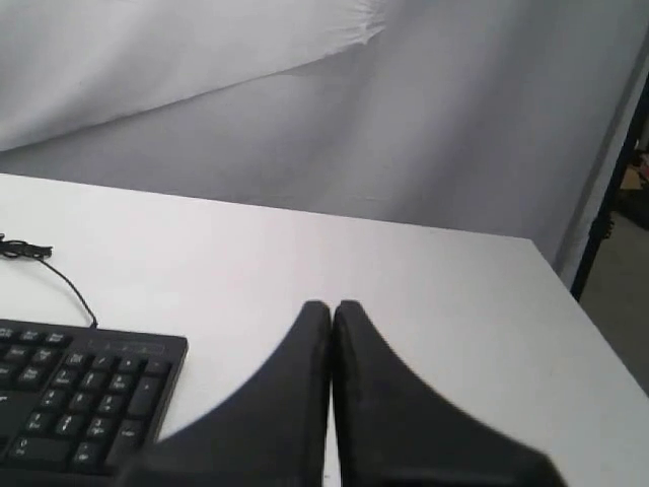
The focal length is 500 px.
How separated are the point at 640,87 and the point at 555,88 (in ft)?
0.449

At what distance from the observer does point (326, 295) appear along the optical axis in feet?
1.694

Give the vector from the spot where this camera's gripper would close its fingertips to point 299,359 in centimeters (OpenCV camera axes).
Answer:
(-0.6, -1.0, -3.4)

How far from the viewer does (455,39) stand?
0.824 metres

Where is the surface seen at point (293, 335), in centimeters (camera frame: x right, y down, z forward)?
(-0.6, 2.2, 9.7)

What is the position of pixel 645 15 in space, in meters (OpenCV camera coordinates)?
(0.505, -0.325, 0.789)

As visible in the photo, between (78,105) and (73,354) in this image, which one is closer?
(73,354)

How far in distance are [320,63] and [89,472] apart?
70.9 centimetres

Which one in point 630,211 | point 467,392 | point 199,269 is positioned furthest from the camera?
point 630,211

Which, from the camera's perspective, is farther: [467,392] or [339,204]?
[339,204]

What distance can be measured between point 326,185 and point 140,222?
0.434 meters

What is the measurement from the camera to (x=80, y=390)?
1.127ft

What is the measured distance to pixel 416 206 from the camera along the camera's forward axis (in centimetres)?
97.7

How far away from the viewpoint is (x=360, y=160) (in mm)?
939

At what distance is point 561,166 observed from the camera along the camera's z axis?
0.910m

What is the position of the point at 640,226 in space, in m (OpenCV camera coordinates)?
(1.758, 0.022, 2.803)

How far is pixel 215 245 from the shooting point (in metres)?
0.578

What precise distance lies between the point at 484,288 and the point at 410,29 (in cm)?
46.5

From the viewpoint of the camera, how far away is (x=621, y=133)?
33.64 inches

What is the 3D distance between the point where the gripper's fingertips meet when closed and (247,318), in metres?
0.361

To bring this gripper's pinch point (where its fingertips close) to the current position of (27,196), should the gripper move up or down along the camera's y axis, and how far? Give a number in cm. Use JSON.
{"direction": "up", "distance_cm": 6.7}

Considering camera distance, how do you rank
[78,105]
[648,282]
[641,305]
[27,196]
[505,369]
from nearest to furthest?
[505,369], [27,196], [78,105], [641,305], [648,282]

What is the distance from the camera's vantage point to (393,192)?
96.7 centimetres

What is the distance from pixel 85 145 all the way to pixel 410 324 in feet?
2.400

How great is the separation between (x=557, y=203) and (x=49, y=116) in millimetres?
944

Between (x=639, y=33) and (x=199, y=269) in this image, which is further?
(x=639, y=33)

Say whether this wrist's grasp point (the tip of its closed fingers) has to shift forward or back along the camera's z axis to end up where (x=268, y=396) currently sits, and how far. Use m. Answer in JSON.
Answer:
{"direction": "back", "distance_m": 0.046}
